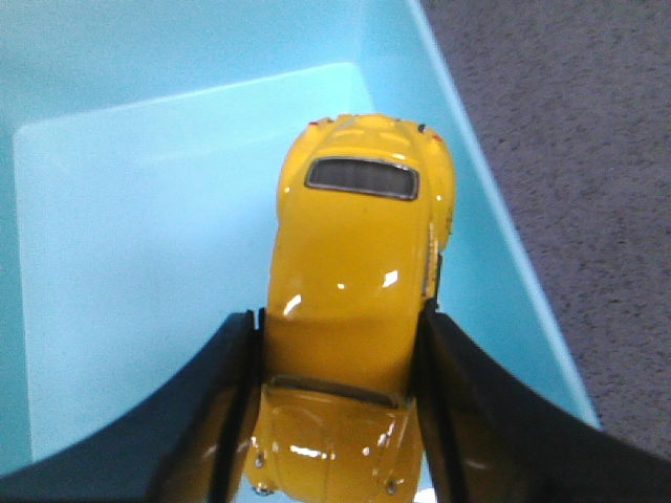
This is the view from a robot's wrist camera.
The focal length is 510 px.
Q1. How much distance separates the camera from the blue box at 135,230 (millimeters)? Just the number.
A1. 295

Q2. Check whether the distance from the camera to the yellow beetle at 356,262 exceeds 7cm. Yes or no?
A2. yes

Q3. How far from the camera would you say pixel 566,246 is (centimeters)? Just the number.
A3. 29.6

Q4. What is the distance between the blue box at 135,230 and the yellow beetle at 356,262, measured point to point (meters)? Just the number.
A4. 0.217

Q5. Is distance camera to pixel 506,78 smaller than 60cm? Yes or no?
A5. yes

